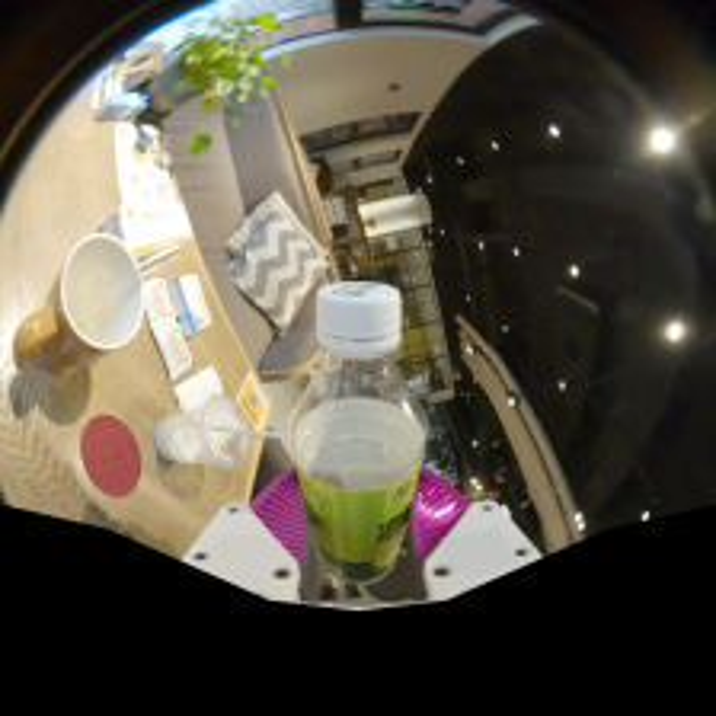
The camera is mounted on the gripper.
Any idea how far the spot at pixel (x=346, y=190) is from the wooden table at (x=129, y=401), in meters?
~4.735 meters
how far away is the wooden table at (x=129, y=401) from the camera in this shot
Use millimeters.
~241 millimeters
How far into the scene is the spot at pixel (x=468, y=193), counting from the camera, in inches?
~147.7 inches
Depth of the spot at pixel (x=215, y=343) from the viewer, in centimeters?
~46.8 centimeters
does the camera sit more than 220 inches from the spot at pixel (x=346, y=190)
no
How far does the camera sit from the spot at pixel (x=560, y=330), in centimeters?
~268.3 centimeters
